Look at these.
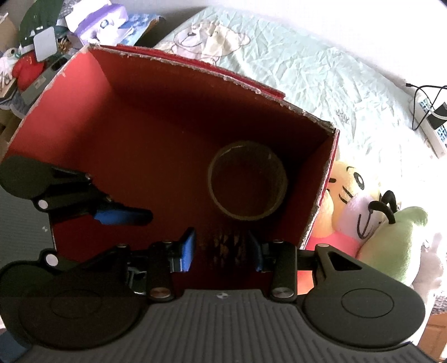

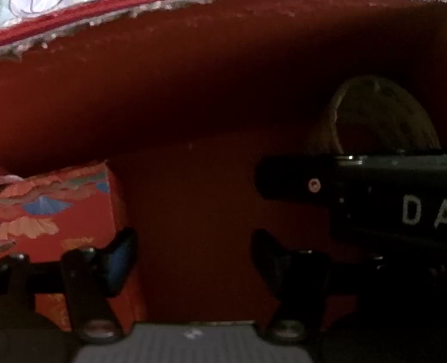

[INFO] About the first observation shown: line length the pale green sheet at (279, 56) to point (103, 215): 34.1 cm.
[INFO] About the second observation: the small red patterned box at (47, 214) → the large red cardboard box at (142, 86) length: 8.4 cm.
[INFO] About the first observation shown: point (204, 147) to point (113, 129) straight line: 11.7 cm.
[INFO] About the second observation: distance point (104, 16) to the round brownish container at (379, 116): 19.8 cm.
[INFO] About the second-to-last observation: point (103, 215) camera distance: 14.3 cm.
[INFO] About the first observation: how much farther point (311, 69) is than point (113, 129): 6.3 cm.
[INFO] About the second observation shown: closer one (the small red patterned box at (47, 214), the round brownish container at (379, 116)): The small red patterned box.
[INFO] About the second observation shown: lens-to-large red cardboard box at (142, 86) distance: 14.7 cm.
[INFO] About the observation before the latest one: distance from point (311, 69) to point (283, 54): 5.6 cm.
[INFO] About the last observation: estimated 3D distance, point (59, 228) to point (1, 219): 3.7 cm.
